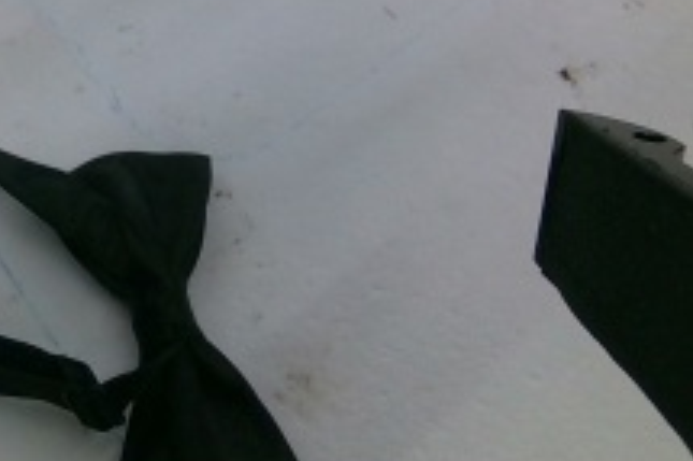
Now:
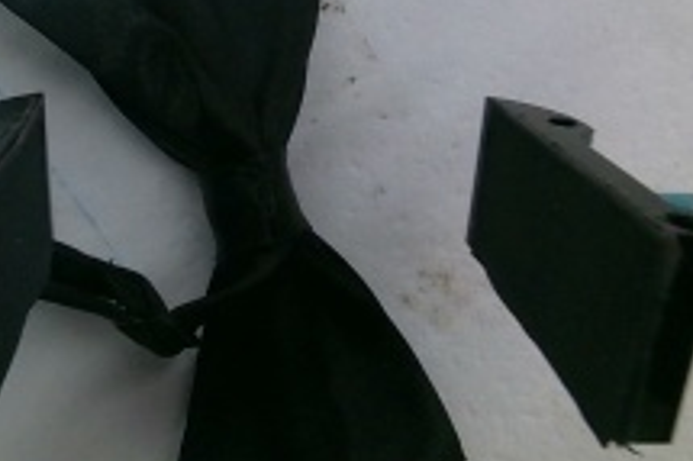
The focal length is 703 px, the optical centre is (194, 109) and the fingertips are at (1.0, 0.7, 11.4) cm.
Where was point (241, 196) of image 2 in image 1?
[151, 306]
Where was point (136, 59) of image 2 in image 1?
[88, 223]
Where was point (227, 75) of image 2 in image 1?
[147, 233]
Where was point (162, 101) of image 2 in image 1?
[103, 249]
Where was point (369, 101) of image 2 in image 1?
[249, 255]
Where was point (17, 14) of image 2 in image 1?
[13, 196]
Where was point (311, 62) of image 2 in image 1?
[207, 229]
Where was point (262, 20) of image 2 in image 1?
[172, 199]
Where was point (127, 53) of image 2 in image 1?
[82, 219]
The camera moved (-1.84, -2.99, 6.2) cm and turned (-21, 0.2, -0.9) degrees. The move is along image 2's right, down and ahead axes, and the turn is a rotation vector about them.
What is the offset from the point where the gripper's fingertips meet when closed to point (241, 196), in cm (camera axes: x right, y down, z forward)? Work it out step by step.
Same point in image 1: (151, 306)
Lens distortion: small
Without the rotation = (151, 306) rotated by (21, -0.2, 0.9) degrees = (149, 43)
Shift in y = 43 - 196 = -153 px
Pixels from centre = 43 - 109 = -66 px
Depth = (focal length × move down - pixels from centre × move ahead) / shift = (703 × (-2.99) - (-66) × 6.2) / (-153) = (-2101.97 - (-409.2)) / (-153) = -1692.77 / (-153) = 11.1 cm
Right of the camera = (x - centre x) × depth / focal length = (241 - 194) × 11.1 / 703 = 0.7 cm
Down from the camera = (y - centre y) × depth / focal length = (196 - 109) × 11.1 / 703 = 1.4 cm
Offset = (right, down, depth) - fingertips = (0.7, 1.4, 11.1) - (1.0, 0.7, 11.4) = (-0.3, 0.7, -0.3) cm
Between the fingers? yes
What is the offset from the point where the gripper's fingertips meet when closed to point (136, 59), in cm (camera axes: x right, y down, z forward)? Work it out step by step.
Same point in image 1: (88, 223)
Lens distortion: small
Without the rotation = (88, 223) rotated by (21, -0.2, 0.9) degrees = (85, -39)
Shift in y = -39 - 59 = -98 px
Pixels from centre = -39 - 109 = -148 px
Depth = (focal length × move down - pixels from centre × move ahead) / shift = (703 × (-2.99) - (-148) × 6.2) / (-98) = (-2101.97 - (-917.6)) / (-98) = -1184.37 / (-98) = 12.1 cm
Right of the camera = (x - centre x) × depth / focal length = (136 - 194) × 12.1 / 703 = -1.0 cm
Down from the camera = (y - centre y) × depth / focal length = (59 - 109) × 12.1 / 703 = -0.9 cm
Offset = (right, down, depth) - fingertips = (-1.0, -0.9, 12.1) - (1.0, 0.7, 11.4) = (-2.0, -1.6, 0.7) cm
Between the fingers? maybe
